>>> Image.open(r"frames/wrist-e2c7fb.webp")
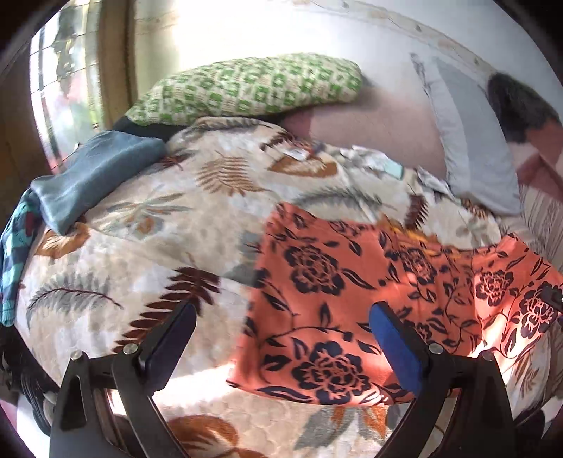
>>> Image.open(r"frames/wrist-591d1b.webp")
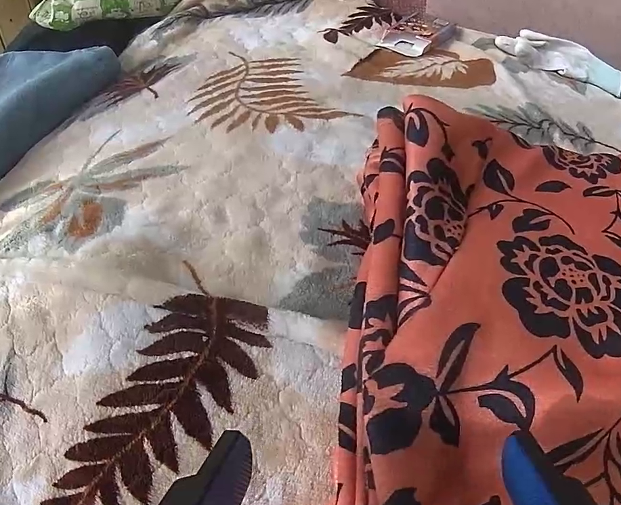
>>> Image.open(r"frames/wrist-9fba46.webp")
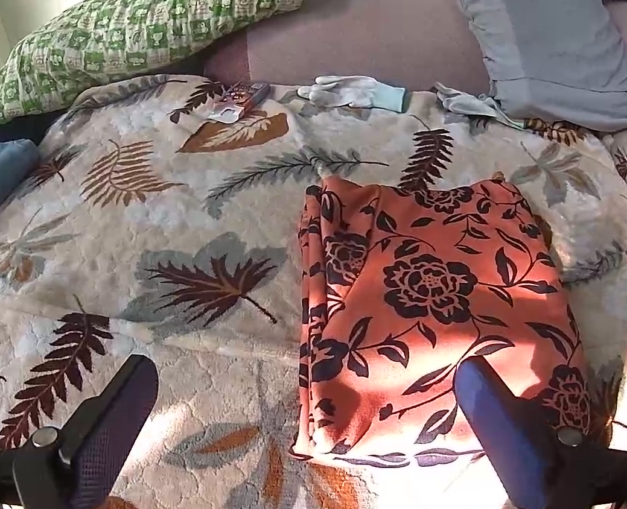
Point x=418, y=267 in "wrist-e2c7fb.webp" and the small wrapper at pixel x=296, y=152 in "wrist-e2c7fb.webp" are 38 cm apart.
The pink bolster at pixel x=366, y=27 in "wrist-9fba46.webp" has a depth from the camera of 56 cm.
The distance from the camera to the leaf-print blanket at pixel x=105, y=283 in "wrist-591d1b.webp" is 21 cm.
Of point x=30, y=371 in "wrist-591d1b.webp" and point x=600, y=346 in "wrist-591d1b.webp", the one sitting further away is point x=30, y=371 in "wrist-591d1b.webp".
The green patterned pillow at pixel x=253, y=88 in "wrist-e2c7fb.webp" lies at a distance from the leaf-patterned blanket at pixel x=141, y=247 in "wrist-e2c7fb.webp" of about 46 cm.
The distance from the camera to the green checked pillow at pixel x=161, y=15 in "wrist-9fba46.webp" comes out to 47 cm.
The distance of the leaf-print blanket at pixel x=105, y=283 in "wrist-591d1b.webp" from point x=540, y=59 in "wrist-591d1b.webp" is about 52 cm.
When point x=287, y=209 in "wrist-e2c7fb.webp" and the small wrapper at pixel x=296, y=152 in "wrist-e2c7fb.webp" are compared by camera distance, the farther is the small wrapper at pixel x=296, y=152 in "wrist-e2c7fb.webp".
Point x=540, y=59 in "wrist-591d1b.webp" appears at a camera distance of 43 cm.
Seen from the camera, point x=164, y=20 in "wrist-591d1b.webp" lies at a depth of 47 cm.
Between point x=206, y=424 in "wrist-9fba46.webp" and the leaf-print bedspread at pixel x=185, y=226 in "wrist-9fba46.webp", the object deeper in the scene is the leaf-print bedspread at pixel x=185, y=226 in "wrist-9fba46.webp".
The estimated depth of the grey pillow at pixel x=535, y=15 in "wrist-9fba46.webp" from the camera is 44 cm.
